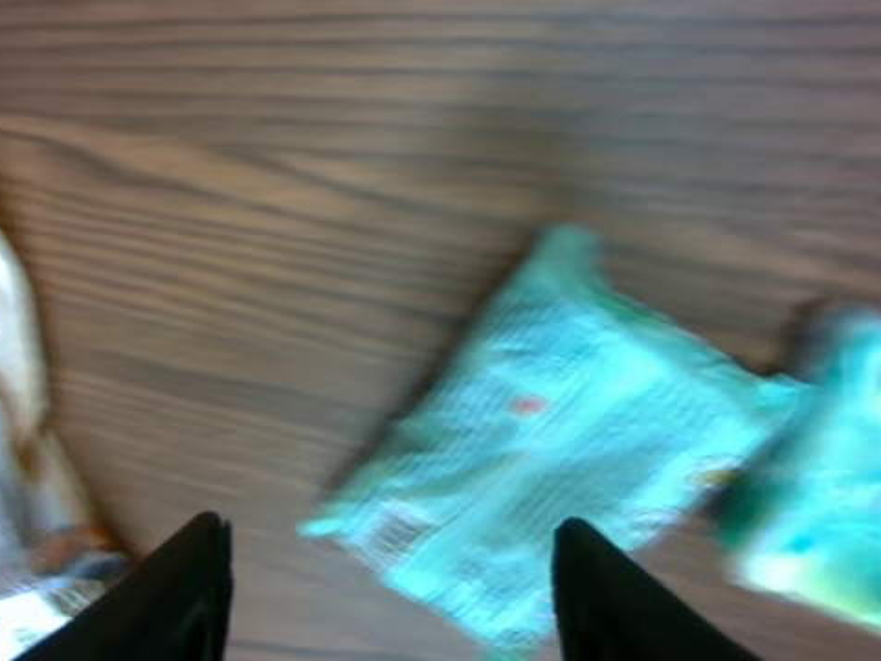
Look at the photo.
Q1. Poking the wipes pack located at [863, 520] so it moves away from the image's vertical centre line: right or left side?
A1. left

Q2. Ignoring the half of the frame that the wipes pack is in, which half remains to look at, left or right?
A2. left

